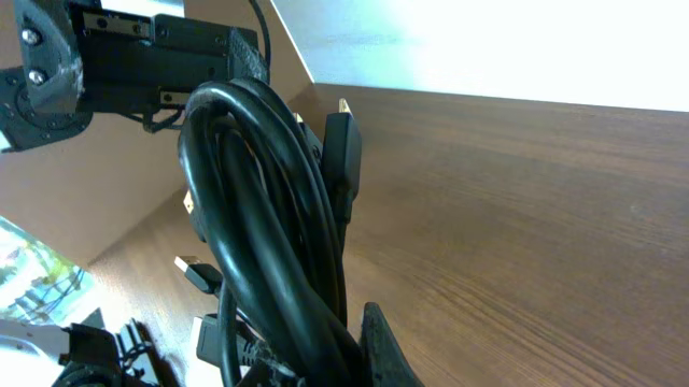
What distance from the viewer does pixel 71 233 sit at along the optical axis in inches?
31.97

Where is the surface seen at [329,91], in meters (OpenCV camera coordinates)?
(-0.033, -0.296, 1.020)

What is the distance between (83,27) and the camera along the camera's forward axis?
22.2 cm

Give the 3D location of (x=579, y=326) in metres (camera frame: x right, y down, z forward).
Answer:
(0.242, 0.135, 0.351)

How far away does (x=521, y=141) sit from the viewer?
56.8 centimetres

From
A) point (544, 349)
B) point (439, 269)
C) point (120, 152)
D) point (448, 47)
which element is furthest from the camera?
point (120, 152)

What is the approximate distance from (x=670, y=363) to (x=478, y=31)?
21.19 inches

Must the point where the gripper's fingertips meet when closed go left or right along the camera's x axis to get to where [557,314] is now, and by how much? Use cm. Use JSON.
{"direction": "right", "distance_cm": 22.9}

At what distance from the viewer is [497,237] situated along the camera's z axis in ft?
1.512

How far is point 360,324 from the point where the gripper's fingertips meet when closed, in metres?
0.381

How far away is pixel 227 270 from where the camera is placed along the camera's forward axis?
0.232ft

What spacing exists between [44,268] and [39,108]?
257.0 cm

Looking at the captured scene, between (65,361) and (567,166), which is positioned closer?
(65,361)

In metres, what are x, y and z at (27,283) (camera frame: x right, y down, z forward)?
(-1.885, 0.541, 2.081)

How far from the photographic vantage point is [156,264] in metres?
0.735

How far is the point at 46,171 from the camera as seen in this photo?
749 millimetres

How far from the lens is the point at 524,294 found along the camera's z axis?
395mm

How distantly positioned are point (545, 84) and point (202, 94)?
2.163ft

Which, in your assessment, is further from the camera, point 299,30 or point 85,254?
point 299,30

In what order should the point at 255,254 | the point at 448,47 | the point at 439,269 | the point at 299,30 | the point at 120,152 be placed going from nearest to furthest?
the point at 255,254 → the point at 439,269 → the point at 448,47 → the point at 120,152 → the point at 299,30

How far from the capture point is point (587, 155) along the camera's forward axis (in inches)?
19.54

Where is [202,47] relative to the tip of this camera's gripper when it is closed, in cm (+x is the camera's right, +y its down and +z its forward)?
(-10.4, -14.4, 16.6)

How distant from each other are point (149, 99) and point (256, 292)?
23.6 cm

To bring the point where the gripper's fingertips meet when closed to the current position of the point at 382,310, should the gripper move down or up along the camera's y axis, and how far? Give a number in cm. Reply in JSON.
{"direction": "down", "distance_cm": 11.7}

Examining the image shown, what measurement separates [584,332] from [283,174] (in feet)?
1.289

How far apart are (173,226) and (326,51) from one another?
1.982 ft

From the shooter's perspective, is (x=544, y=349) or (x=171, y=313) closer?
(x=544, y=349)
